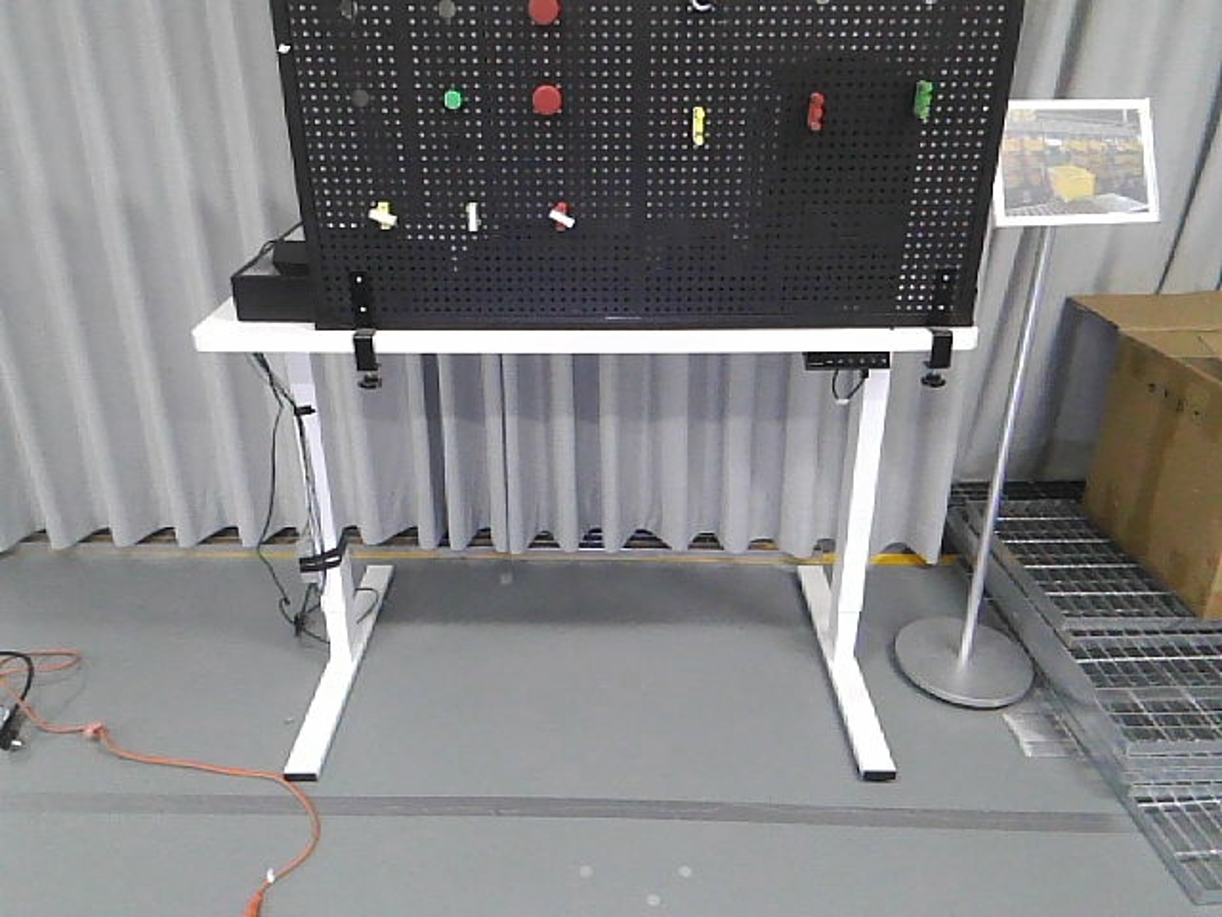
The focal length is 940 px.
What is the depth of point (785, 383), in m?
2.202
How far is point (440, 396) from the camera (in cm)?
222.2
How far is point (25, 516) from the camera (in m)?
2.336
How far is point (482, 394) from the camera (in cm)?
225.8
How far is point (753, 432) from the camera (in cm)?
221.5
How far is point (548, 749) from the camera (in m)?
1.796
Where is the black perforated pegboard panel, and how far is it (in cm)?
(491, 165), 132.0 cm
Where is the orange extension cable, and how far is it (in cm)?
(98, 730), 187.3 cm
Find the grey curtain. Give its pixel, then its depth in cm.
(140, 138), 205.3 cm
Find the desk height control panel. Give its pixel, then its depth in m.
(829, 358), 1.398 m
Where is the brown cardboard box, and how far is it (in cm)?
(1135, 400), 194.6 cm
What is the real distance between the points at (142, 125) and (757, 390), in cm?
147.8
